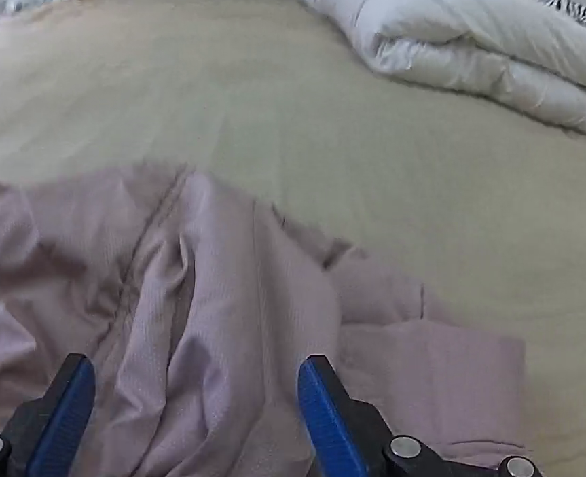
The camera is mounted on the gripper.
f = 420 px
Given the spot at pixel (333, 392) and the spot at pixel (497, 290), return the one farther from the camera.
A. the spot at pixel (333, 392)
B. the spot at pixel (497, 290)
B

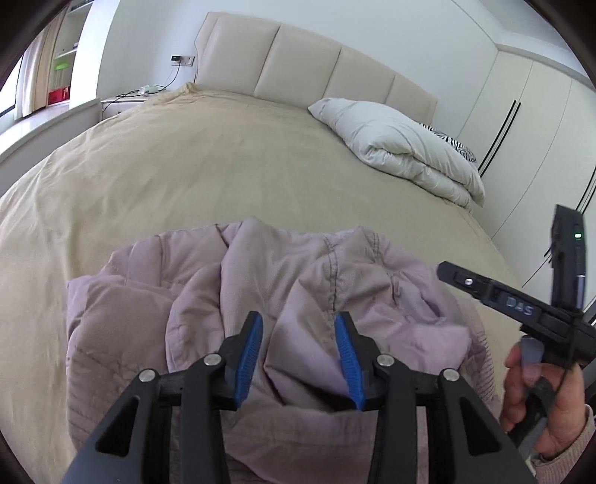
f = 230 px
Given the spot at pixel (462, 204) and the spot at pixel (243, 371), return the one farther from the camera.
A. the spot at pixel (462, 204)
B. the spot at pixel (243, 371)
A

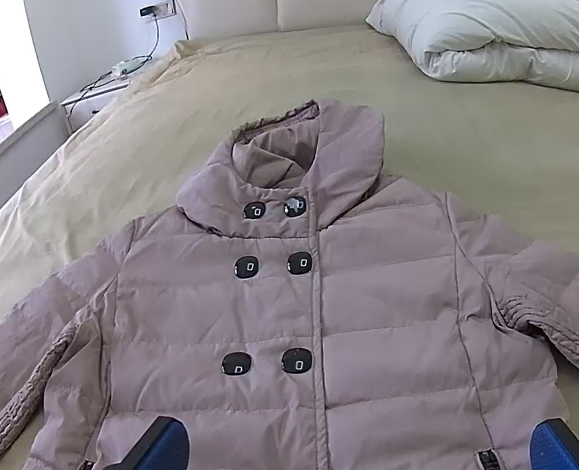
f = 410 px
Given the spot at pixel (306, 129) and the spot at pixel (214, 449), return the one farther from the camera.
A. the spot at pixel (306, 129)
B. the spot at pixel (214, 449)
A

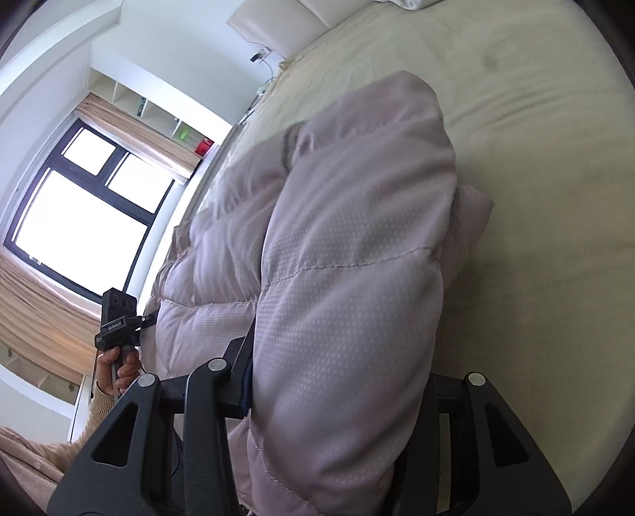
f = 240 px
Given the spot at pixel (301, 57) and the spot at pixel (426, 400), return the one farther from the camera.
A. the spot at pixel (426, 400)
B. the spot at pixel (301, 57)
B

